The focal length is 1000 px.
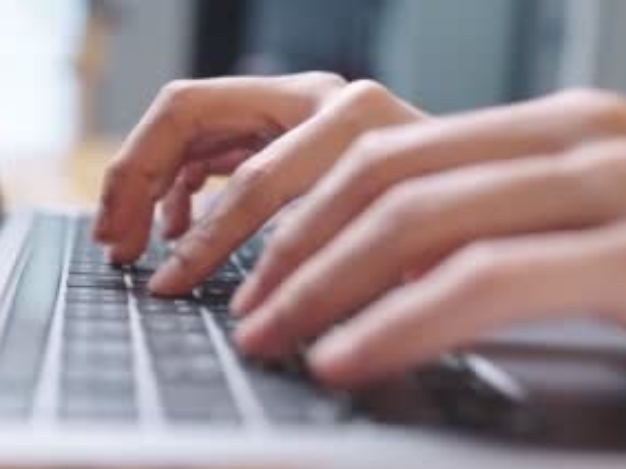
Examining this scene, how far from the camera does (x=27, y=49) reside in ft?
11.3

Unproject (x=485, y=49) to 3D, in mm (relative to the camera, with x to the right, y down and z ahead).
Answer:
(741, -800, 4399)

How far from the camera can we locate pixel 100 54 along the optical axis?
3.24 meters

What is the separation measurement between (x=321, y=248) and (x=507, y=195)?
66 millimetres

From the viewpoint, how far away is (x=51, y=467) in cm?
21

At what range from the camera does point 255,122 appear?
51 cm

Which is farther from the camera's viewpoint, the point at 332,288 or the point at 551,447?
the point at 332,288

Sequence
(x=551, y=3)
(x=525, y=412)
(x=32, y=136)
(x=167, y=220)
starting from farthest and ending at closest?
(x=551, y=3) → (x=32, y=136) → (x=167, y=220) → (x=525, y=412)

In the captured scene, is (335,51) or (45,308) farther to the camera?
(335,51)

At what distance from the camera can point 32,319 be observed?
1.07ft

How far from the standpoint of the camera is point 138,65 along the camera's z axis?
3.43 metres

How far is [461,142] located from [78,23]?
3263 millimetres

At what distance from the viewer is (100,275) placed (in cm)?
44

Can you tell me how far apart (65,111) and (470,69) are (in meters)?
1.86

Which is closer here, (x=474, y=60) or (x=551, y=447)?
(x=551, y=447)

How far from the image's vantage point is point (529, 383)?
303 mm

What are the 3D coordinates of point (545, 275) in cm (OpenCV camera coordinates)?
(6, 1, 27)

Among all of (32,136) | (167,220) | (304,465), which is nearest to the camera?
(304,465)

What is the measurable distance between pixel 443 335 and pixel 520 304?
0.02 meters

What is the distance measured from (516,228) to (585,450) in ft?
0.23

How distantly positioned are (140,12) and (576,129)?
3251 millimetres

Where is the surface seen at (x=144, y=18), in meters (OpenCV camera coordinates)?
(-0.58, -0.75, 3.42)

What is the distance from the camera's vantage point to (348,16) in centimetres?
459
